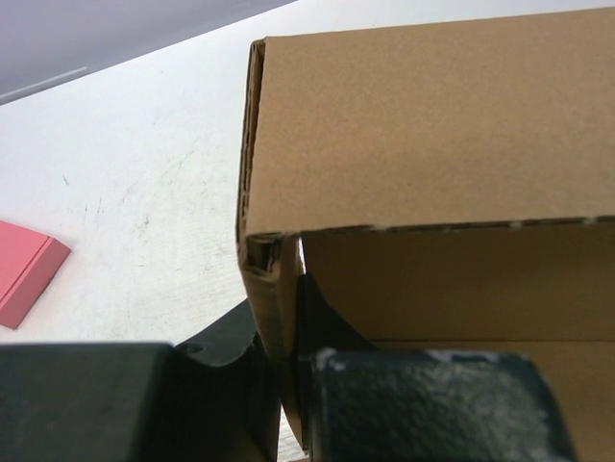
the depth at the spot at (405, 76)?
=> I'd say 7.9 centimeters.
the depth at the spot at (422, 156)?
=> I'd say 6.7 centimeters.
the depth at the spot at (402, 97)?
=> I'd say 7.6 centimeters.
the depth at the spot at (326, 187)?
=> I'd say 6.4 centimeters.
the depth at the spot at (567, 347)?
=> I'd say 21.2 centimeters.
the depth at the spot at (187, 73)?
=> I'd say 46.1 centimeters.
